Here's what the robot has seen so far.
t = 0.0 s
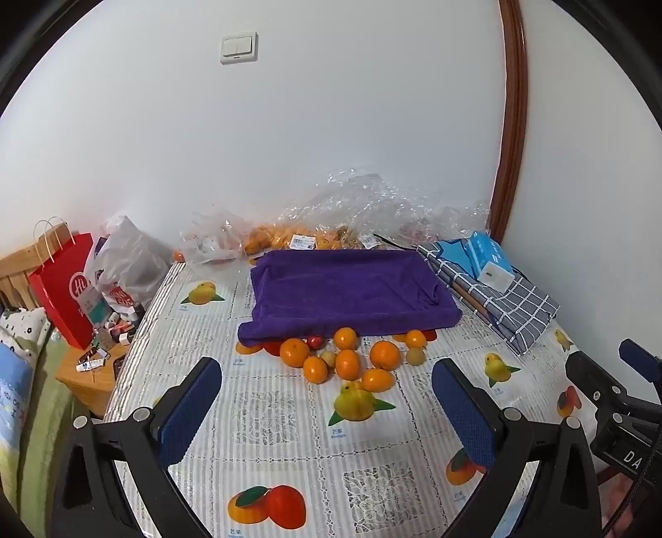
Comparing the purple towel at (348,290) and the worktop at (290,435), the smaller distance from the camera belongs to the worktop.
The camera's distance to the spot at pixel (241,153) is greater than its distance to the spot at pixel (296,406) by 25.3 centimeters.
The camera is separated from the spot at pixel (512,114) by 49.5 centimeters.
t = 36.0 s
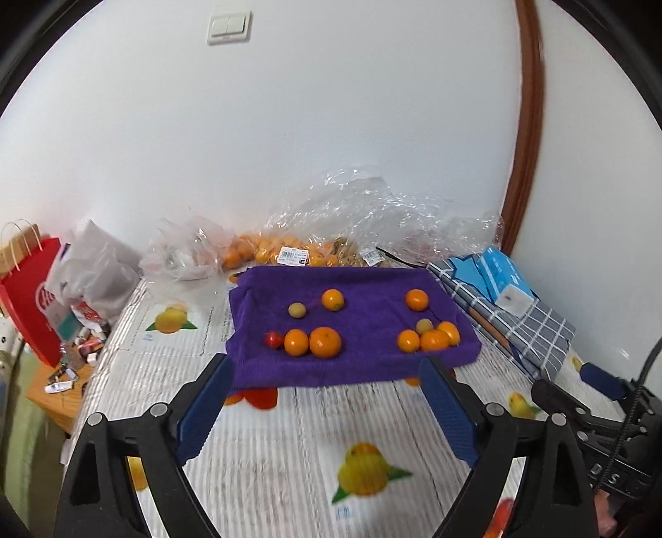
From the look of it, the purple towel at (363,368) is 28.8 centimeters from the camera.
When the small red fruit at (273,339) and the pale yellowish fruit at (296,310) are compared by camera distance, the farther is the pale yellowish fruit.
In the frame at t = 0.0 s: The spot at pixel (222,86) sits 43.3 centimeters from the camera.
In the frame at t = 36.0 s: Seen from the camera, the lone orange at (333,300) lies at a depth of 39.7 centimeters.
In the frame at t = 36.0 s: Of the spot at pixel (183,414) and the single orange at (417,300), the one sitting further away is the single orange at (417,300).
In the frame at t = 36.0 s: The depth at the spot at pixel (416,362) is 30.1 centimeters.
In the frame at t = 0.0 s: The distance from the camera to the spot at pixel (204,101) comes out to 44.6 centimeters.
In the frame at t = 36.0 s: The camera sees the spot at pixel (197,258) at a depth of 34.8 centimeters.
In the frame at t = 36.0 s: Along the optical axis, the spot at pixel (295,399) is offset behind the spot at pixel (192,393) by 20.1 centimeters.
